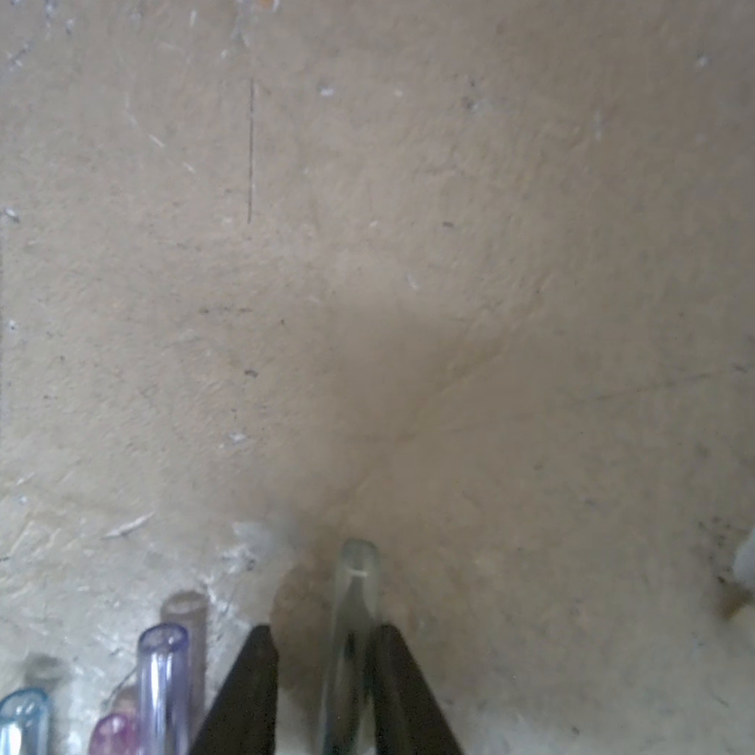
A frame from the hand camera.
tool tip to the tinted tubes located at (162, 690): 3.4 centimetres
